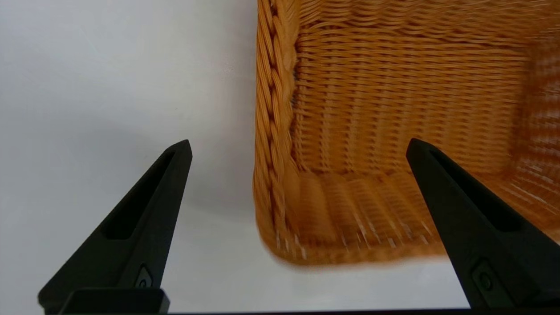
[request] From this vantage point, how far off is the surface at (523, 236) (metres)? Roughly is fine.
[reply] It's 0.07 m away.
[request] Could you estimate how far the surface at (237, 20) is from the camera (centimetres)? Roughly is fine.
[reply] Maybe 22 cm.
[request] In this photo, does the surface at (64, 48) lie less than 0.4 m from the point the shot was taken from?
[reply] yes
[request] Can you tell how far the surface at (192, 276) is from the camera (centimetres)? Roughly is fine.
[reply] Roughly 24 cm.
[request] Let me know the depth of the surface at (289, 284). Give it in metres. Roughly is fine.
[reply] About 0.26 m.
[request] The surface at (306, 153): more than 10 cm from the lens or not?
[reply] yes
